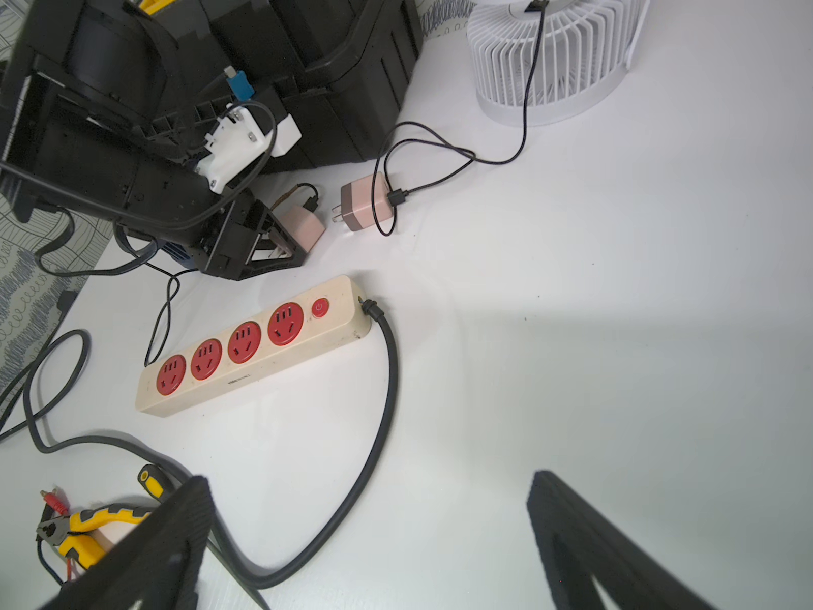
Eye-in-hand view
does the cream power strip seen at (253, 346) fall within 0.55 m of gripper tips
Yep.
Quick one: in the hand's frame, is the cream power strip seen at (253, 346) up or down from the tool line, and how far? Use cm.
Move the gripper 8.2 cm down.
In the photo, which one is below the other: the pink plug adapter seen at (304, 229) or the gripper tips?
The gripper tips appear below the pink plug adapter seen at (304, 229) in the photo.
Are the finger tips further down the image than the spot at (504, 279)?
Yep.
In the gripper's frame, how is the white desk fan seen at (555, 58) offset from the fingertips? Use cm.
The gripper should go 14.5 cm to the right, 12.6 cm up and 25.8 cm forward.
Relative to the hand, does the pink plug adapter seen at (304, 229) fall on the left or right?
Left, no doubt.
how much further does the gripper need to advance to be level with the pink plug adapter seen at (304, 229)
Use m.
Approximately 0.291 m.
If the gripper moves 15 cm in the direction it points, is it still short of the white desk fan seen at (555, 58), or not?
Yep.
